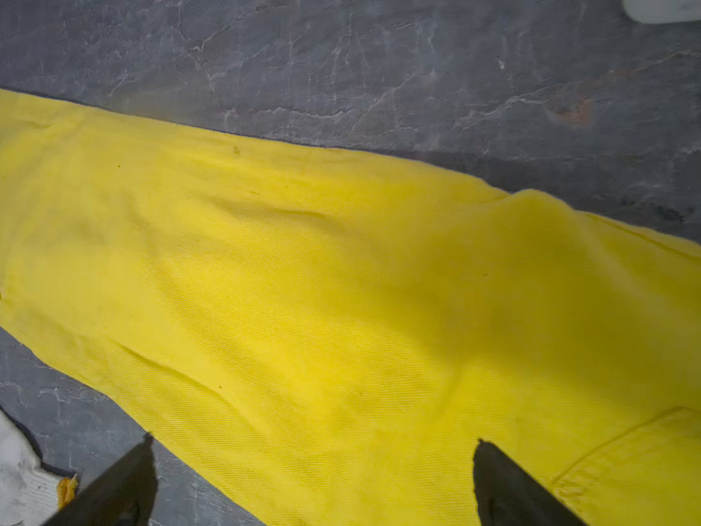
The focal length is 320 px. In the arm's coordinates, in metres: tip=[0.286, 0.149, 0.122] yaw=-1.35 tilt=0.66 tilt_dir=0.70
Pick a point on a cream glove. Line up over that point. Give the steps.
Cream glove: at (6, 496)
Going straight down, the gripper lands at: (369, 395)
Gap right in the picture ≈ -0.339 m
Gap up in the picture ≈ -0.113 m
Picture right, in the arm's axes = (cos(yaw), sin(yaw)) = (cos(-1.35), sin(-1.35)) = (0.219, -0.976)
Picture up, in the arm's axes = (-sin(yaw), cos(yaw)) = (0.976, 0.219)
Move = gap right * picture right + gap up * picture up = -0.339 * (0.219, -0.976) + (-0.113) * (0.976, 0.219) = (-0.185, 0.306) m
New position = tip + move = (0.286, 0.149) + (-0.185, 0.306) = (0.101, 0.455) m
Distance to move = sqrt((-0.185)^2 + 0.306^2) = 0.358 m
Already lined up (within 0.02 m)? 0.358 >= 0.02, so no
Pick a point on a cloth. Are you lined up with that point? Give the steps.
Cloth: at (329, 314)
Going straight down, the gripper lands at: (369, 395)
Gap right in the picture ≈ -0.024 m
Gap up in the picture ≈ 0.043 m
Picture right, in the arm's axes = (cos(yaw), sin(yaw)) = (cos(-1.35), sin(-1.35)) = (0.219, -0.976)
Picture up, in the arm's axes = (-sin(yaw), cos(yaw)) = (0.976, 0.219)
Move = gap right * picture right + gap up * picture up = -0.024 * (0.219, -0.976) + 0.043 * (0.976, 0.219) = (0.037, 0.033) m
New position = tip + move = (0.286, 0.149) + (0.037, 0.033) = (0.323, 0.182) m
Distance to move = sqrt(0.037^2 + 0.033^2) = 0.050 m
Lined up (within 0.02 m)? 0.050 >= 0.02, so no
